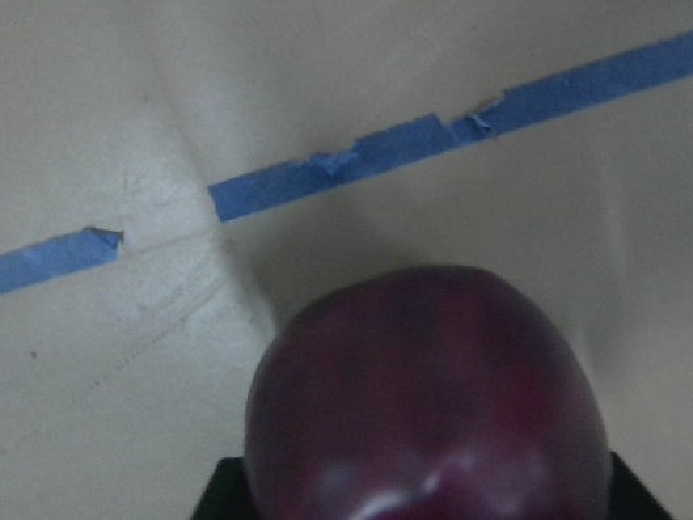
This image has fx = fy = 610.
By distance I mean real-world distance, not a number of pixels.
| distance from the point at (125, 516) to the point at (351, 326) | 11.1 centimetres |
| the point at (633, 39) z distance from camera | 13.5 centimetres |
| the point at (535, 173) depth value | 14.7 centimetres |
